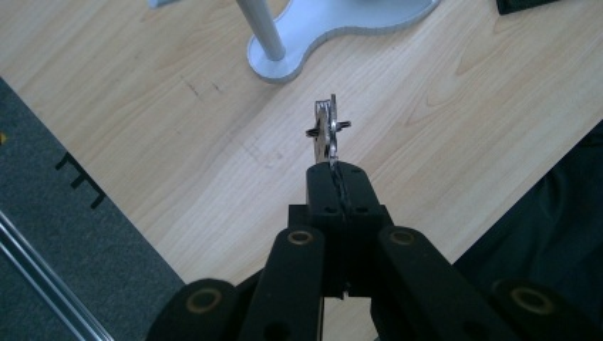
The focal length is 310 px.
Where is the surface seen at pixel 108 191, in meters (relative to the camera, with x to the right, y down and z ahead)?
(-0.210, 0.022, 0.333)

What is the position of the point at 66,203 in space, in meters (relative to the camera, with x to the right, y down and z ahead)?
(-0.765, 0.108, 0.993)

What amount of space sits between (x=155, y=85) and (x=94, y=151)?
3.88 inches

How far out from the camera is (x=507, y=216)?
343 mm

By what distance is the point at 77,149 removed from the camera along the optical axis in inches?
13.33

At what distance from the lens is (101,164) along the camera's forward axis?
335 mm

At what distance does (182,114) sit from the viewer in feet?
1.08

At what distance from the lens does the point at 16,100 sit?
1020 millimetres

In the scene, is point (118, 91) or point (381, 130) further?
point (118, 91)

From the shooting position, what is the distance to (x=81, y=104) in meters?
0.34

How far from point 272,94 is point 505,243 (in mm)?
307

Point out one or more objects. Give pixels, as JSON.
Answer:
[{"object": "key", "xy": [327, 131]}]

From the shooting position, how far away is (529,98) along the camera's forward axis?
0.986 ft

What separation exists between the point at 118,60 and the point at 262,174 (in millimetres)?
205

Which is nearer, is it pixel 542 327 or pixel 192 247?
pixel 542 327

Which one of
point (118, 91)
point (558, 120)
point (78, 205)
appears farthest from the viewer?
point (78, 205)

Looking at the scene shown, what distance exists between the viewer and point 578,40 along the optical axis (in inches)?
11.80

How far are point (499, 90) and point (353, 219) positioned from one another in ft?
0.99
